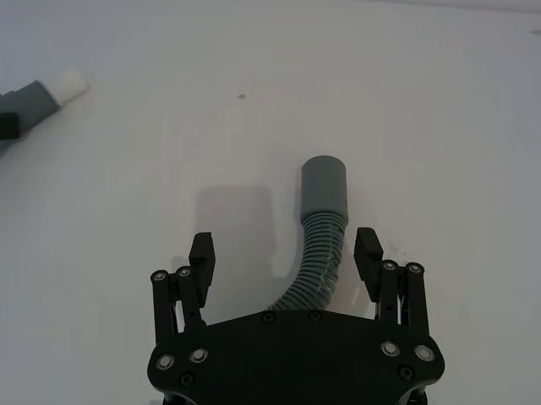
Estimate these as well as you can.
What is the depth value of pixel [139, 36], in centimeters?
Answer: ~30.7 centimeters
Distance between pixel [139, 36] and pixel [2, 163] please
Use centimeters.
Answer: ~16.0 centimeters
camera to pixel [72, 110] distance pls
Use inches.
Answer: ~10.3 inches
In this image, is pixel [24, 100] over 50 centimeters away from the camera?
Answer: no
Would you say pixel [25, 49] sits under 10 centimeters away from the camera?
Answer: no
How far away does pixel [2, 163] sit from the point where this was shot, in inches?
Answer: ~9.5 inches
